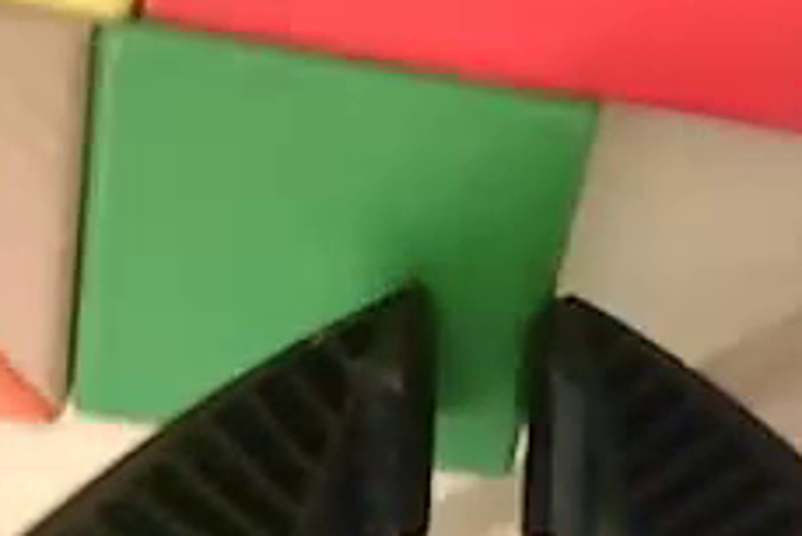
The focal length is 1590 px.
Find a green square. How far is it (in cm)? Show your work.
Location: (323, 211)
Edge pixels: (82, 214), (544, 297)
Size in pixels = sqrt((544 - 82)^2 + (297 - 214)^2) = 469 px
Physical size ≈ 3.5 cm
Distance = focal length * physical size / size in pixels = 1590 * 3.5 / 469 = 11.9 cm
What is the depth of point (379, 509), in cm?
10.8
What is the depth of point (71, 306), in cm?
12.4
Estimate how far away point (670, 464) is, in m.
0.100
